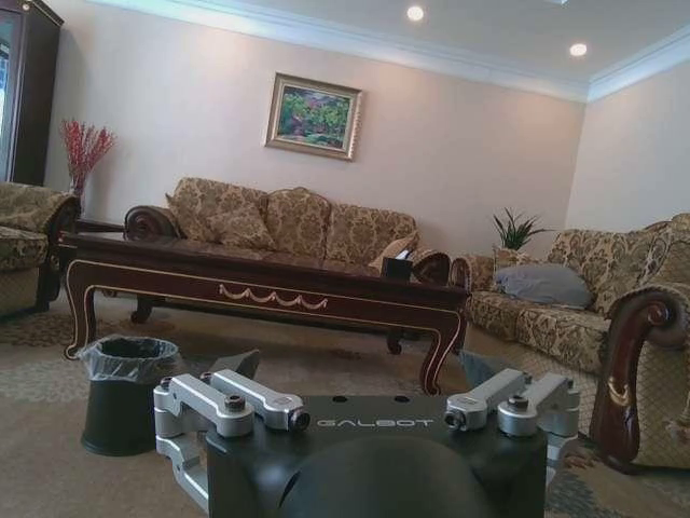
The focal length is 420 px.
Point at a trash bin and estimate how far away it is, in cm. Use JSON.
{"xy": [125, 366], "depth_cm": 108.4}
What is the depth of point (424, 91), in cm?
387.3
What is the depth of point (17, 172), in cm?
320.8
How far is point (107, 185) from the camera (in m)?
3.625
